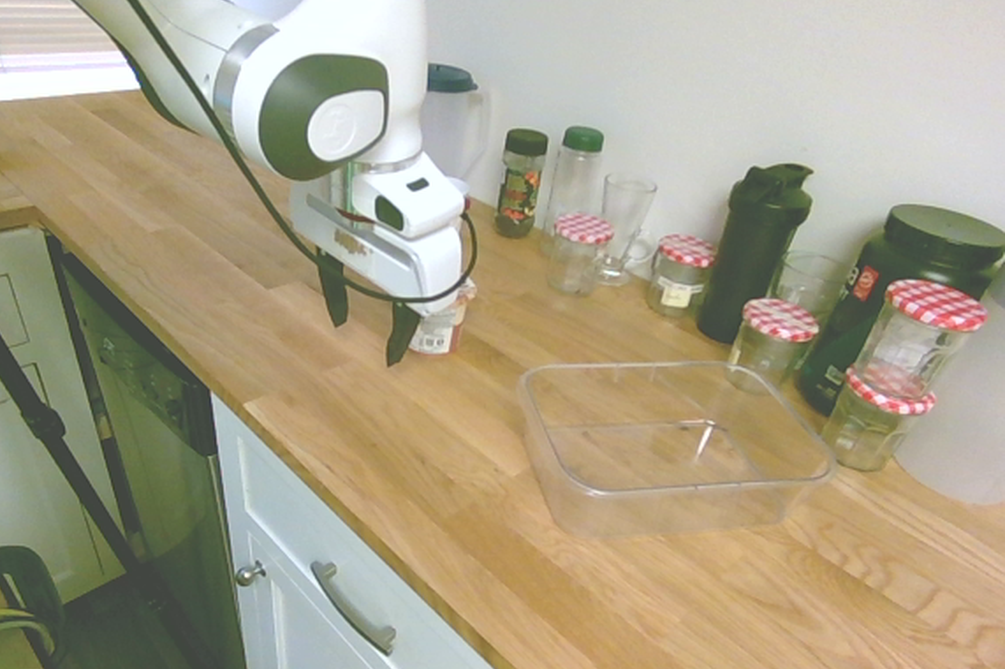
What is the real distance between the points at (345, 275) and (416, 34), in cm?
26.2
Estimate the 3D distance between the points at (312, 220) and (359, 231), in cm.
6.6
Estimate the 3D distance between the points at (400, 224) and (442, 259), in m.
0.047
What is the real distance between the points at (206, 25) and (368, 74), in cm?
11.4
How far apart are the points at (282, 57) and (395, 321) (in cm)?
26.8
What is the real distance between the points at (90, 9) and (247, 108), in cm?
11.0
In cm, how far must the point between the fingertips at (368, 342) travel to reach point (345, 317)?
4.1
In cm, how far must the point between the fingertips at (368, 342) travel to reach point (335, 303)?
5.3
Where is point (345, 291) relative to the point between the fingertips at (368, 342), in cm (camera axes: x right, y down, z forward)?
-2.3, -5.2, -0.9
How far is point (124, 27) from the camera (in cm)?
44.5
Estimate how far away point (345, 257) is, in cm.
64.7
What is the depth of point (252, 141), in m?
0.455
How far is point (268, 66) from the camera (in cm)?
43.1
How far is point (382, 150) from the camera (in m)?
0.535
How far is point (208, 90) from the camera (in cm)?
45.7
